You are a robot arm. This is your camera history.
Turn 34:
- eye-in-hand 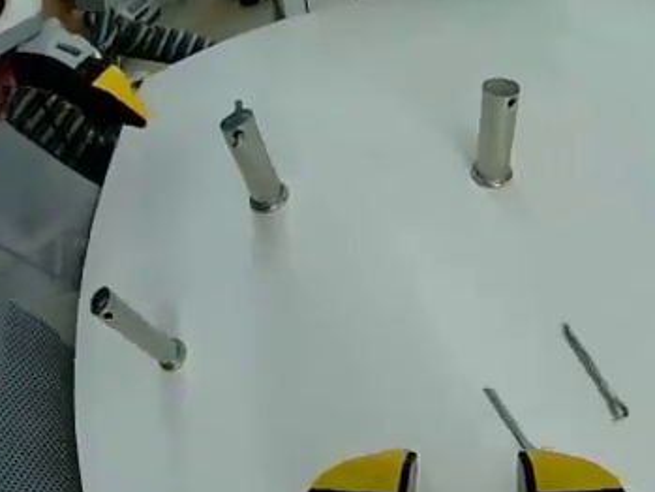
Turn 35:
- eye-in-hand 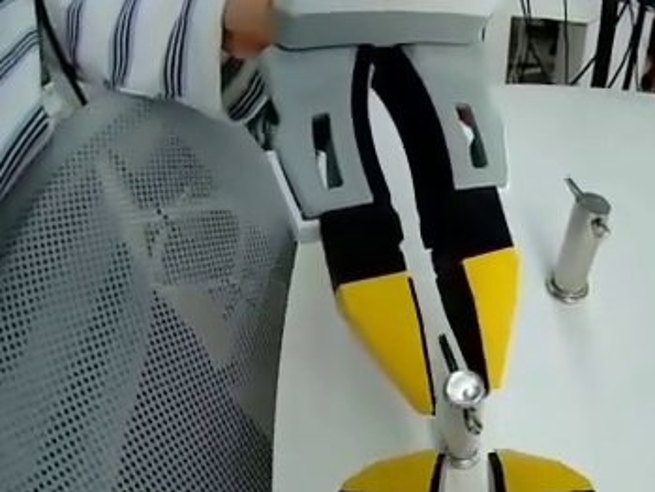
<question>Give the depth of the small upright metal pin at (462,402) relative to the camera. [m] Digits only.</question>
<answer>0.109</answer>
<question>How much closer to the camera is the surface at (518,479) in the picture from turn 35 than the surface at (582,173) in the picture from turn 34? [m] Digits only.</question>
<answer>0.128</answer>
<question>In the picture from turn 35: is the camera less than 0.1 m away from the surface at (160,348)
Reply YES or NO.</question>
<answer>NO</answer>
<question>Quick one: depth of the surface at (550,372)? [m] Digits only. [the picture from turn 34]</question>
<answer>0.143</answer>
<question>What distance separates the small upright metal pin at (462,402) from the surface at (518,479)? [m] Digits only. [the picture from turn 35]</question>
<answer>0.034</answer>
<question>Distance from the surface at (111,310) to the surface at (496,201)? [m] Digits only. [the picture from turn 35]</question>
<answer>0.187</answer>
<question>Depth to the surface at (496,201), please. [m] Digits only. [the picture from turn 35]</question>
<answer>0.121</answer>
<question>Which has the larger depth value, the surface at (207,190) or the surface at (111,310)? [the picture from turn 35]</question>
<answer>surface at (207,190)</answer>
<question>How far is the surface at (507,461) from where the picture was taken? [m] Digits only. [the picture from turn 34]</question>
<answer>0.128</answer>
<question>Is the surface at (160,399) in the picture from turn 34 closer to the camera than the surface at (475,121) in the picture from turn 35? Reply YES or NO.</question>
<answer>NO</answer>
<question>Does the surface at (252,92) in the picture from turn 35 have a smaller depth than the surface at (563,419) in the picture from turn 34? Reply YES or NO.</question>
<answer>NO</answer>
